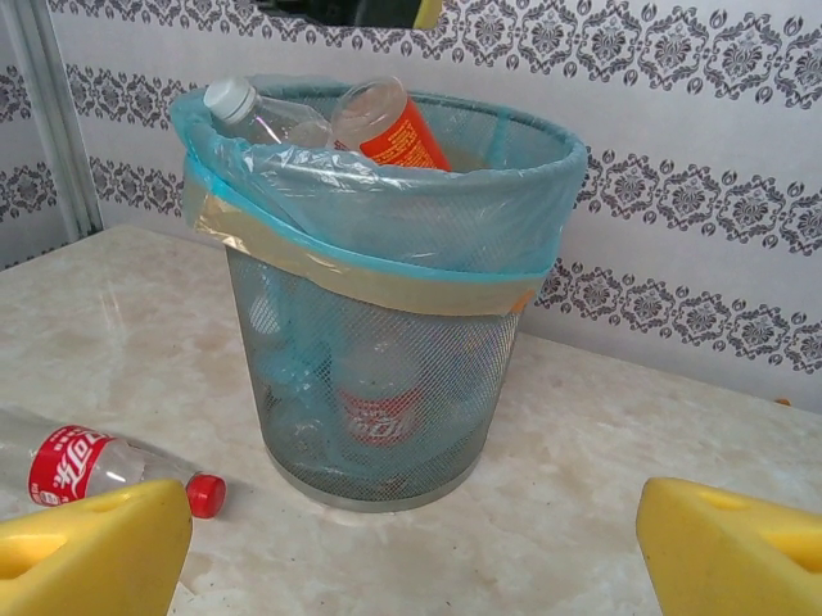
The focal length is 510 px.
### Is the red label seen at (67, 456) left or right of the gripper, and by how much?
24.3 centimeters to the left

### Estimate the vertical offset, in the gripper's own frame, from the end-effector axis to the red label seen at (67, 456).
17.3 centimeters down

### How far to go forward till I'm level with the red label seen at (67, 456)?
20.7 centimeters

